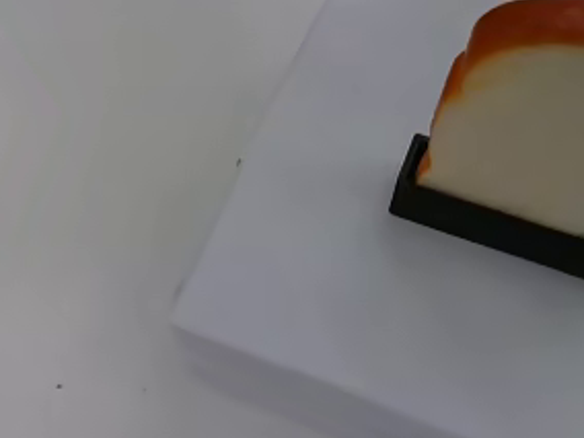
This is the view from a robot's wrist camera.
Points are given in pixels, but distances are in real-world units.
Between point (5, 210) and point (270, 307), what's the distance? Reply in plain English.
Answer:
The segment joining point (5, 210) and point (270, 307) has a length of 236 millimeters.
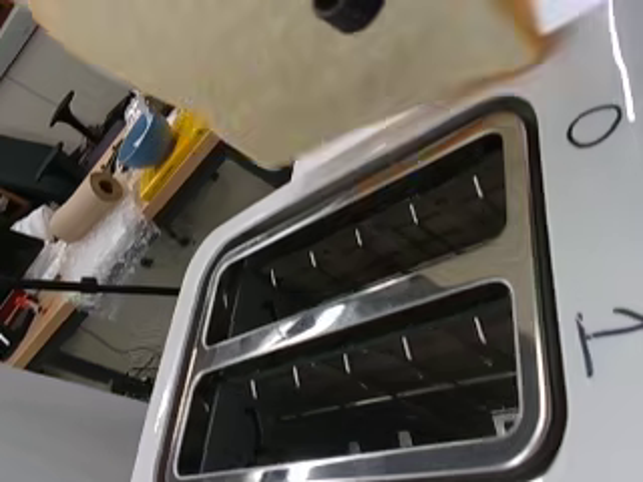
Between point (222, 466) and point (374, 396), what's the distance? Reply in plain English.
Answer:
The segment joining point (222, 466) and point (374, 396) has a length of 65 millimeters.
